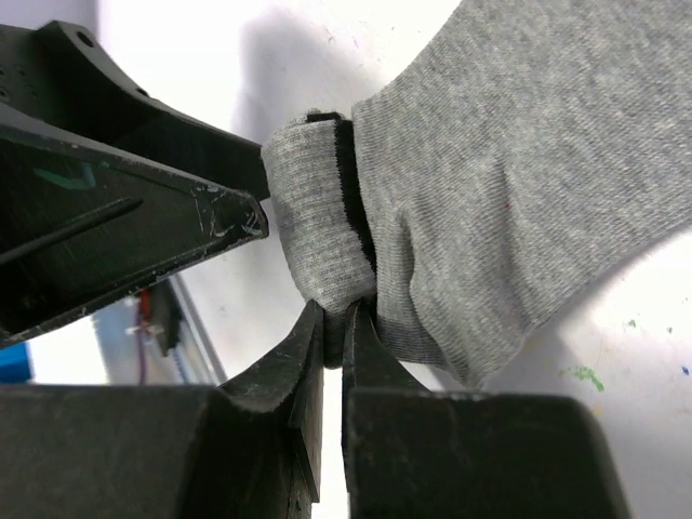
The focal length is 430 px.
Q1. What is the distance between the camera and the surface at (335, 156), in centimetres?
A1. 13.6

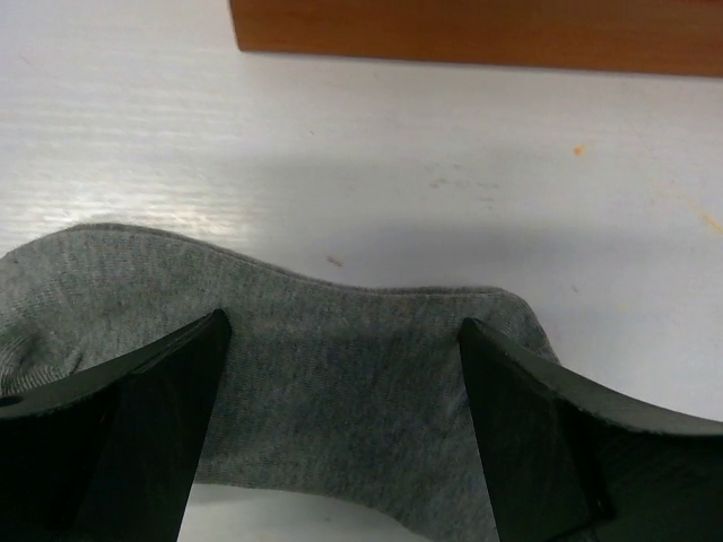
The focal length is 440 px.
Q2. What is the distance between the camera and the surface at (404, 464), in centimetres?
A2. 16.5

